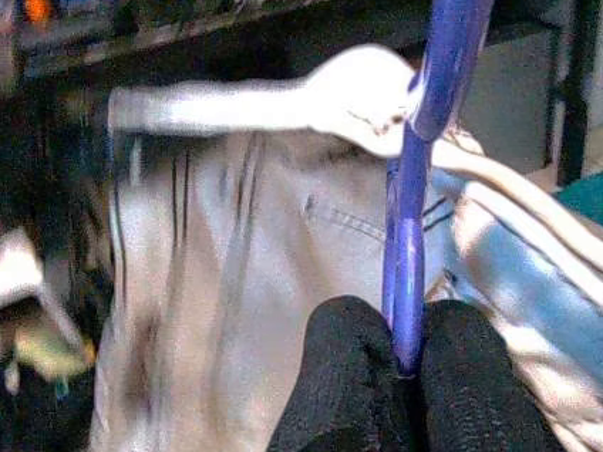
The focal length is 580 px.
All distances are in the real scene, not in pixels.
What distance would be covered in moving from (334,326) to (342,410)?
0.059 feet

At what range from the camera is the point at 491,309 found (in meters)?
0.103

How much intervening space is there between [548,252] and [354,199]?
0.054 meters

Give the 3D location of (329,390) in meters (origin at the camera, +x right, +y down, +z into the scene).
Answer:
(0.003, 0.020, 0.068)

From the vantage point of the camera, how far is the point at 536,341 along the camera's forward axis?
0.096 meters

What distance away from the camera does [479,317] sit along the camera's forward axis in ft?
0.273

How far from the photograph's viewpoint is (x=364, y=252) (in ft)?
0.458

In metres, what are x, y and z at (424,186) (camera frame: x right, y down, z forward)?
(0.018, -0.006, 0.083)

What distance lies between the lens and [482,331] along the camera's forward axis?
79 mm

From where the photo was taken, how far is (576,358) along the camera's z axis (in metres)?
0.092

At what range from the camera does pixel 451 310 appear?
3.32 inches

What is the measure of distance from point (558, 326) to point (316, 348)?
0.044m

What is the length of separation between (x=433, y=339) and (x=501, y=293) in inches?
1.14

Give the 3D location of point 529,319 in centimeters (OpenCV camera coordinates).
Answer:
(4.0, 1.6, 9.7)

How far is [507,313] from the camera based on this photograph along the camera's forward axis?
101 millimetres

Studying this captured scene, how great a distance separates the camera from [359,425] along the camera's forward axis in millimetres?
62

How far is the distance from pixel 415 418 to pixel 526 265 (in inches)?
1.65

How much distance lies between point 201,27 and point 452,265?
3.221 ft
